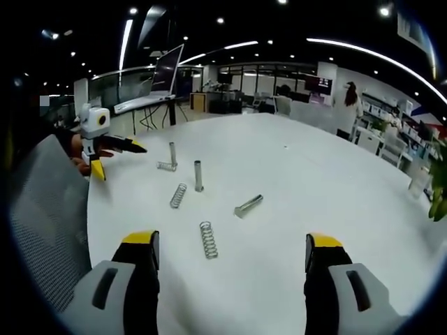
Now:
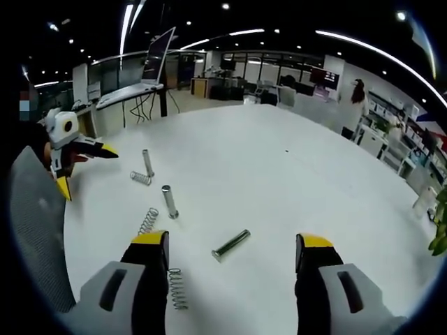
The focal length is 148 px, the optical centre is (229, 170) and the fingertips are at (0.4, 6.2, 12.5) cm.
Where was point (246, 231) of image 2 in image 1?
[260, 195]
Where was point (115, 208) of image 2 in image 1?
[145, 188]
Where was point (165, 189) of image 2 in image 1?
[197, 163]
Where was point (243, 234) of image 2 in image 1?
[258, 197]
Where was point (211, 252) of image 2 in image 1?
[235, 209]
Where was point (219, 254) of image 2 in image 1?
[241, 210]
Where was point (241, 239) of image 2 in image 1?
[257, 201]
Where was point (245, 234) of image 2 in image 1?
[259, 197]
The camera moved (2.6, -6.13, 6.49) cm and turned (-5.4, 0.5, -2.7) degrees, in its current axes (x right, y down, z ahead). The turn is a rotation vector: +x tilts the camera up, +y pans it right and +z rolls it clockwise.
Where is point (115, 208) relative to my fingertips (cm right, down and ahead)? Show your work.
Match in image 1: (145, 188)
Lens distortion: too large to triangulate
Depth by eye ≈ 19.4 cm
Right of the camera ≈ -19.7 cm
Down from the camera ≈ 6.6 cm
Offset = (right, down, depth) - fingertips = (-19.7, 6.6, 19.4) - (0.4, 6.2, 12.5) = (-20.1, 0.4, 6.9) cm
Between the fingers? no
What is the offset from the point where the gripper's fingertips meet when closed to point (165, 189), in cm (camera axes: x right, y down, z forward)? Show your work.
Match in image 1: (197, 163)
Lens distortion: small
Without the rotation = (197, 163) rotated by (5.4, -0.5, 2.7) degrees = (196, 147)
Parallax in y = 147 - 189 = -42 px
Pixels from centre = 147 - 170 = -23 px
Depth = (focal length × move down - pixels from centre × move ahead) / parallax = (148 × (-6.13) - (-23) × 6.49) / (-42) = (-907.24 - (-149.27)) / (-42) = -757.97 / (-42) = 18.0 cm
Right of the camera ≈ -8.3 cm
Down from the camera ≈ 2.5 cm
Offset = (right, down, depth) - fingertips = (-8.3, 2.5, 18.0) - (0.4, 6.2, 12.5) = (-8.7, -3.7, 5.5) cm
Between the fingers? no
